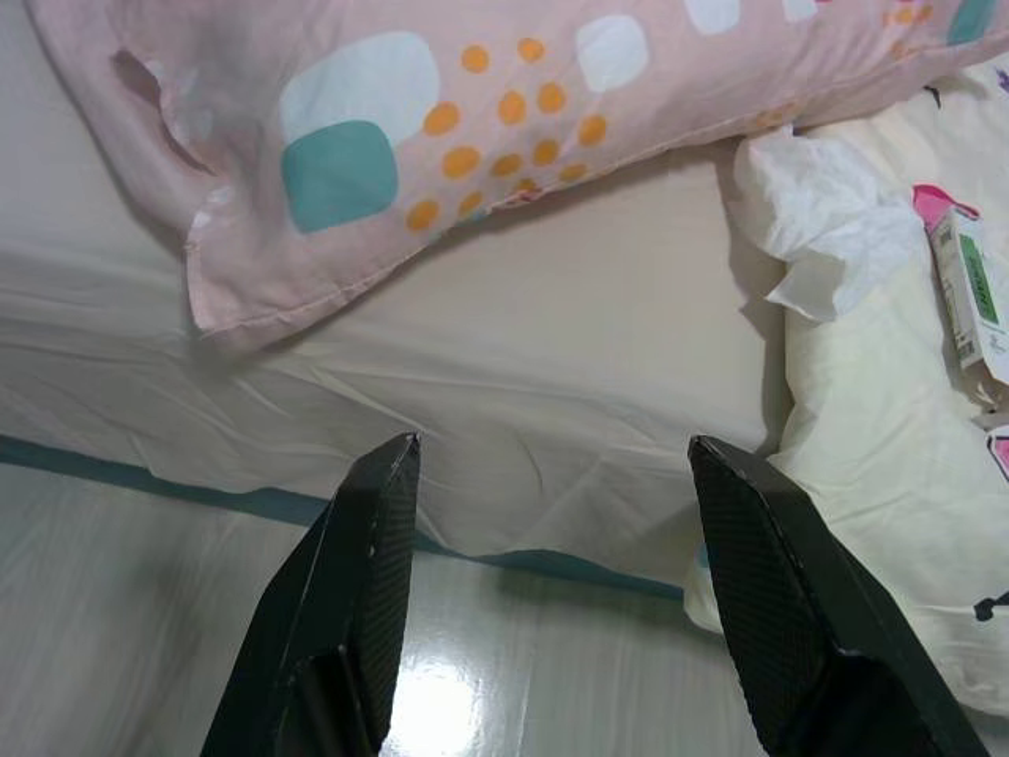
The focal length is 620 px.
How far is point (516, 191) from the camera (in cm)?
30.9
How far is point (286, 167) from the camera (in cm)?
25.9
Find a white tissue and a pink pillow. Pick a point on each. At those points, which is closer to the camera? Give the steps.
White tissue: at (817, 208), depth ≈ 38.6 cm
Pink pillow: at (352, 126), depth ≈ 25.9 cm
Compare the depths: 25.9 < 38.6
Closer to the camera: pink pillow
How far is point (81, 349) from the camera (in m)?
0.358
